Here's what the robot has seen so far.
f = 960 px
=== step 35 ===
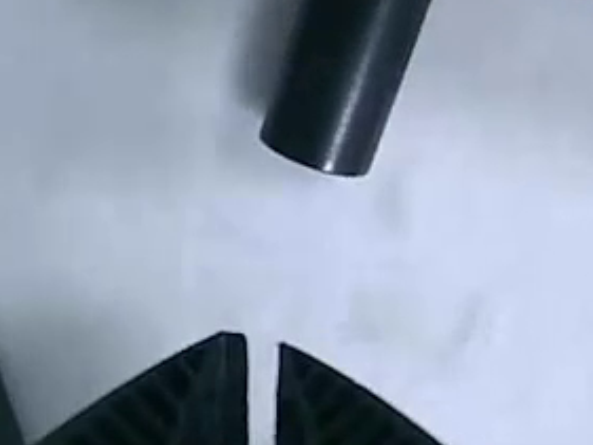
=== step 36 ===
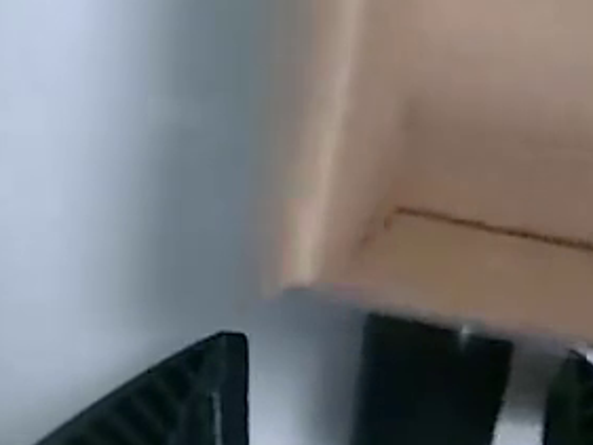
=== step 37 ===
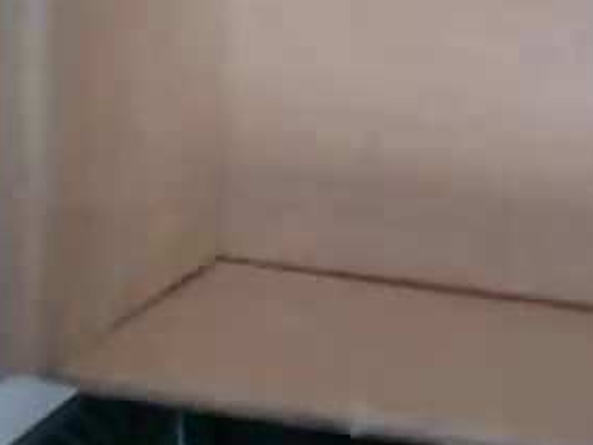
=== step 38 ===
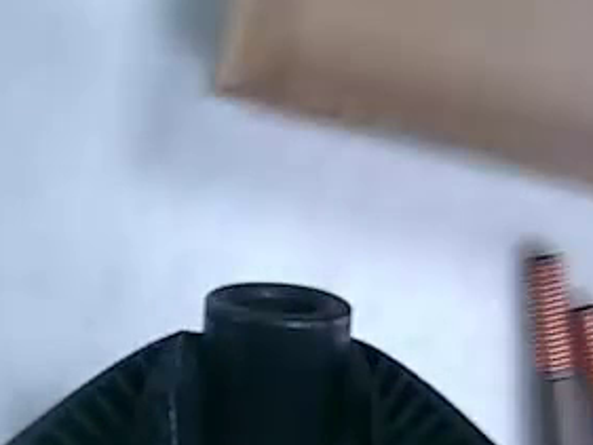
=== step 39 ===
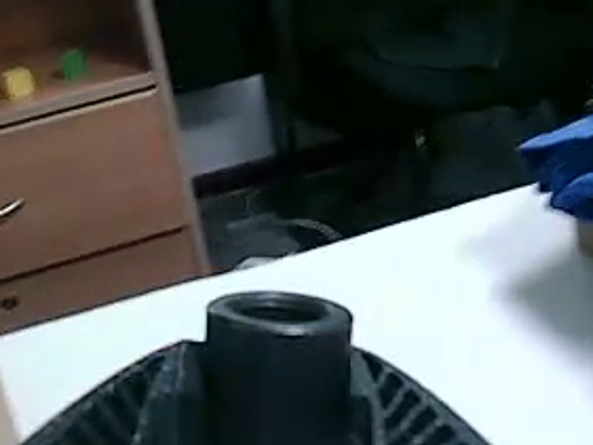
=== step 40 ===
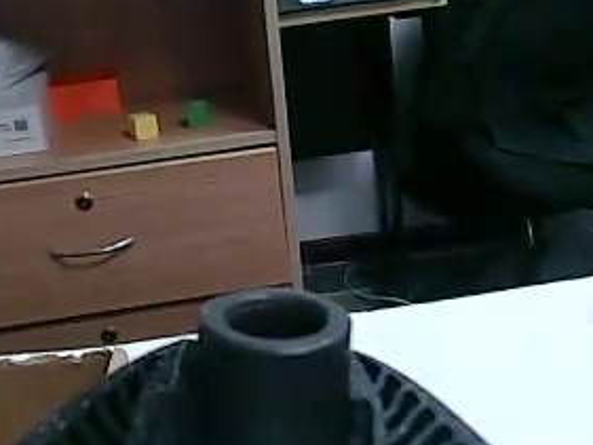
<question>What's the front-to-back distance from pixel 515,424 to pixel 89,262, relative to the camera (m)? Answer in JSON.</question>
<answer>{"answer_m": 0.648}</answer>
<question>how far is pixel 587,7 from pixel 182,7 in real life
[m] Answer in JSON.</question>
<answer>{"answer_m": 0.636}</answer>
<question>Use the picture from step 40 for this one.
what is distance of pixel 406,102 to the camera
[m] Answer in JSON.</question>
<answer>{"answer_m": 1.497}</answer>
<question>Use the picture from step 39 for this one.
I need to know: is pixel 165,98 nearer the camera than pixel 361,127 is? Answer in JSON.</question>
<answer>{"answer": true}</answer>
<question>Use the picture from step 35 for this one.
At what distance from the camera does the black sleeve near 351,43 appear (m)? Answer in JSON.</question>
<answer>{"answer_m": 0.142}</answer>
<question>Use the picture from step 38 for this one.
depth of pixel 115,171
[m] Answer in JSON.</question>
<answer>{"answer_m": 0.257}</answer>
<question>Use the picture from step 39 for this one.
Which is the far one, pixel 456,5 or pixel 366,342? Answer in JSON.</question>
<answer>{"answer": "pixel 456,5"}</answer>
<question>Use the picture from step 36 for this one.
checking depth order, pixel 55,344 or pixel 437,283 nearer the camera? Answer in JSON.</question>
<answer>{"answer": "pixel 437,283"}</answer>
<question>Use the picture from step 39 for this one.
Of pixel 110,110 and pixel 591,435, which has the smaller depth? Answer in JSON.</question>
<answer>{"answer": "pixel 591,435"}</answer>
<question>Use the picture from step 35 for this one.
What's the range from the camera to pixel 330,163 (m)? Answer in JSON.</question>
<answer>{"answer_m": 0.148}</answer>
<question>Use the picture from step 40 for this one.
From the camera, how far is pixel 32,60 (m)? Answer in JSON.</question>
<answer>{"answer_m": 1.092}</answer>
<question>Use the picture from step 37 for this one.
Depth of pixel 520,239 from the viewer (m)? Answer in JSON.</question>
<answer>{"answer_m": 0.116}</answer>
